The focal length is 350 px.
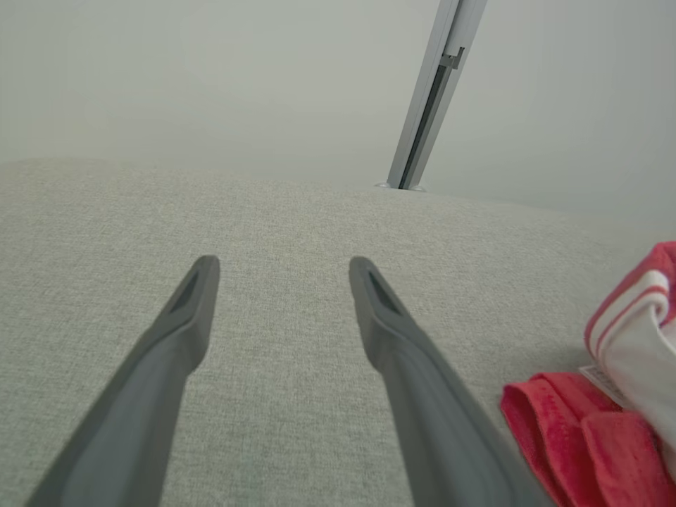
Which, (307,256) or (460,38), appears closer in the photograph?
(307,256)

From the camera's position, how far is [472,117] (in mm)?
683

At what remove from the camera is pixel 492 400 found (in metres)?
0.201

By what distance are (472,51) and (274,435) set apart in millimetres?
680

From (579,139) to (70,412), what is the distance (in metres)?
0.883

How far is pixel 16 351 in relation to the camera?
164 millimetres

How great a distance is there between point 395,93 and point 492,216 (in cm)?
35.3

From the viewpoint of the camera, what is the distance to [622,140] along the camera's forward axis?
0.726m

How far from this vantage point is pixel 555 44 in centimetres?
61.1

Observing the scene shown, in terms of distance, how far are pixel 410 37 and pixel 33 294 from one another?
0.635m

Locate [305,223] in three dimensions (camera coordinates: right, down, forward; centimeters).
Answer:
(-3.0, -2.8, 31.6)

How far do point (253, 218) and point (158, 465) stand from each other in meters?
0.262

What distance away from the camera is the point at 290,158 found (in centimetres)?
69.0

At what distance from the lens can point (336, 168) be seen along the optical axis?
71.3 centimetres

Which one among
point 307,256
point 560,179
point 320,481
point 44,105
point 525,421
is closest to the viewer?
point 320,481

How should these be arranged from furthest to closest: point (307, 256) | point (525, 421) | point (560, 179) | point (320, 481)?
point (560, 179) > point (307, 256) > point (525, 421) > point (320, 481)

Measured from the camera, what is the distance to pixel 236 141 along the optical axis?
65.9 cm

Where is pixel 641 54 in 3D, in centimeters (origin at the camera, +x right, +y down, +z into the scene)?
(53.3, -35.0, 62.9)

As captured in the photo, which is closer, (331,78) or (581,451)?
(581,451)

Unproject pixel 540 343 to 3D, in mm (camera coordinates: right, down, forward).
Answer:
(132, 59, 242)

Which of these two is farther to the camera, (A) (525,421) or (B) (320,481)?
(A) (525,421)

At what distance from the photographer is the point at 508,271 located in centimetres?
30.6

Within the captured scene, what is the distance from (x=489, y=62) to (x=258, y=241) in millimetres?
579
